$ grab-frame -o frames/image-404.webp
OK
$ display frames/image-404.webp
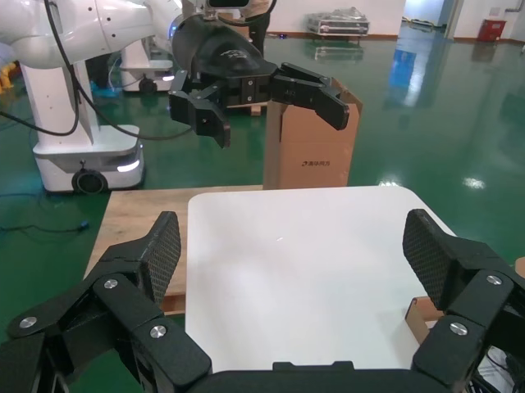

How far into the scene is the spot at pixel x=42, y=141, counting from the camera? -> 2.06m, roughly.
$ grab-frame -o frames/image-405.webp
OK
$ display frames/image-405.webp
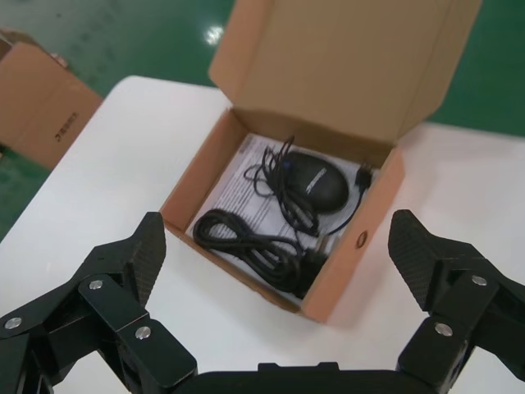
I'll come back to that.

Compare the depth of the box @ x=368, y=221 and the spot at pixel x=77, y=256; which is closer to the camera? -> Going with the box @ x=368, y=221.
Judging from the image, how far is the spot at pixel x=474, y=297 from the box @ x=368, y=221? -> Around 0.23m.
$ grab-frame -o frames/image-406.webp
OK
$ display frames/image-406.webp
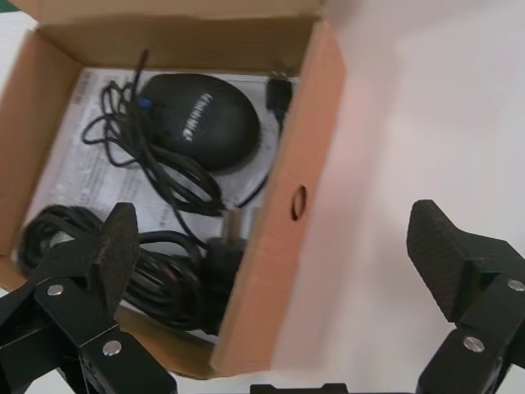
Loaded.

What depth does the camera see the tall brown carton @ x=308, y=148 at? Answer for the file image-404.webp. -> The tall brown carton @ x=308, y=148 sits about 1.30m away.
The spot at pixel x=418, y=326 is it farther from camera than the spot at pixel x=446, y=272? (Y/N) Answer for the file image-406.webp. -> Y
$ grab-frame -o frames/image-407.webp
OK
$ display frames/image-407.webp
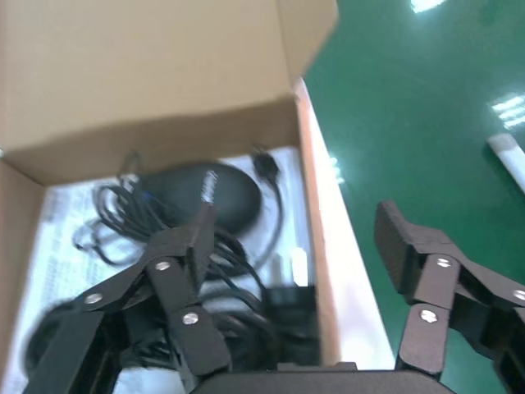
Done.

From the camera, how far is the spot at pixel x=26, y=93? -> Roughly 0.28m from the viewpoint.
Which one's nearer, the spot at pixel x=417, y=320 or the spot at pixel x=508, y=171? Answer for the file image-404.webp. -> Closer: the spot at pixel x=417, y=320
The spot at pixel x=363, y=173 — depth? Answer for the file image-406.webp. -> 0.23m.
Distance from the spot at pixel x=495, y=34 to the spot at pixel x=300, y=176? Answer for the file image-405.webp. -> 1.19m or so.
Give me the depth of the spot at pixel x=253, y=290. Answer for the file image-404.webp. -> Looks like 0.63m.
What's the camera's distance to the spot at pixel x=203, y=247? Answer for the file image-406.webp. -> Its depth is about 0.23m.
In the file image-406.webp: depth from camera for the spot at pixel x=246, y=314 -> Around 0.19m.
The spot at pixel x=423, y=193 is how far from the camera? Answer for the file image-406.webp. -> Somewhere near 0.21m.
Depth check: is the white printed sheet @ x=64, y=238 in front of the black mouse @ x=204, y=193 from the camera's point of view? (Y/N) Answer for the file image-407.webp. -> N
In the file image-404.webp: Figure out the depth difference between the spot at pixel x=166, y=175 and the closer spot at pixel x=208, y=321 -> It's 1.90m deeper.
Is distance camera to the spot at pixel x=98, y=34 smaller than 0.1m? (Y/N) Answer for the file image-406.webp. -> N
